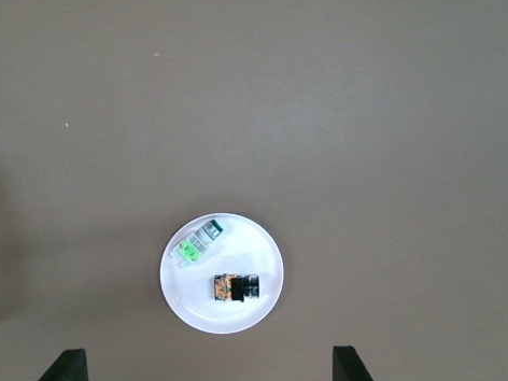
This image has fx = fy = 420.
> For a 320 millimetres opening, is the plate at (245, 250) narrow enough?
Yes.
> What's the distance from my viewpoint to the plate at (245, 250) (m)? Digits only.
0.633
